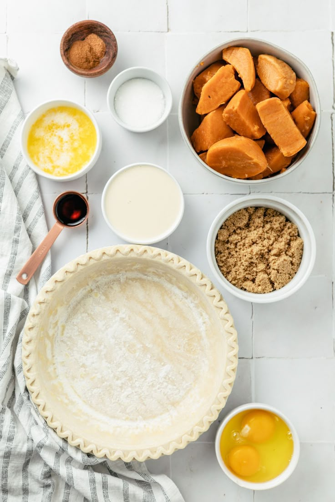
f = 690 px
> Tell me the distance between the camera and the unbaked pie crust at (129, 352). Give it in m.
about 0.787 metres
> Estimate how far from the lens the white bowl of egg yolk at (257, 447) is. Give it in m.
about 0.788 metres
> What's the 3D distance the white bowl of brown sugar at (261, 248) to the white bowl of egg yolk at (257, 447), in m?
about 0.230 metres
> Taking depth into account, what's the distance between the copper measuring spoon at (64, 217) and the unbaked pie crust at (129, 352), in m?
about 0.174 metres
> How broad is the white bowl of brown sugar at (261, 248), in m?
about 0.123 metres
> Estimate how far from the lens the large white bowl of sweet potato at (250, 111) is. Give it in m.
about 0.738 metres
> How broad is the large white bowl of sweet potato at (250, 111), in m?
about 0.159 metres
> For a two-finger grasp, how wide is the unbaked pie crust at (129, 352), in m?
about 0.248 metres
